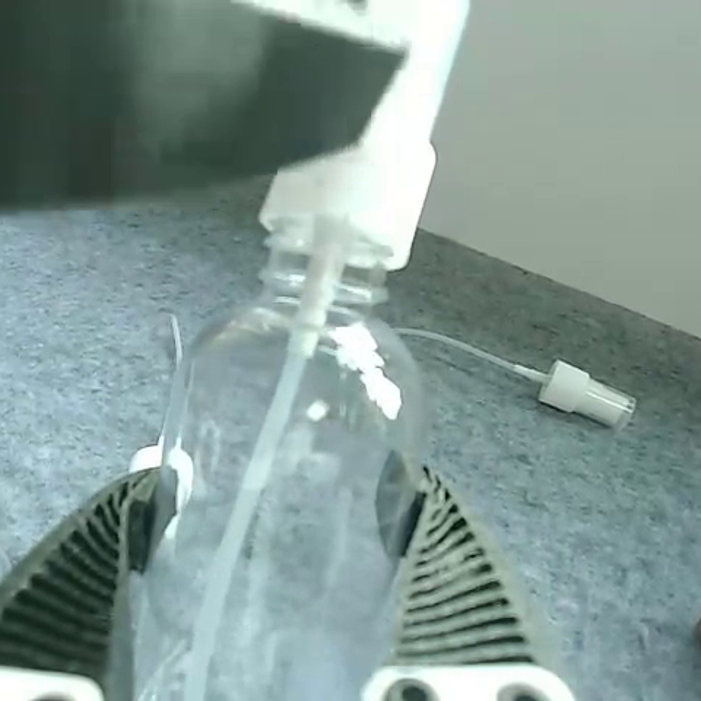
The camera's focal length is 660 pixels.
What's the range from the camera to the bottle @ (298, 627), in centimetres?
13.8

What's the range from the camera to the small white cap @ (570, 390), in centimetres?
32.8

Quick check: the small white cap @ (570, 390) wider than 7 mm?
Yes

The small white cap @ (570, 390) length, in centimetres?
4.3

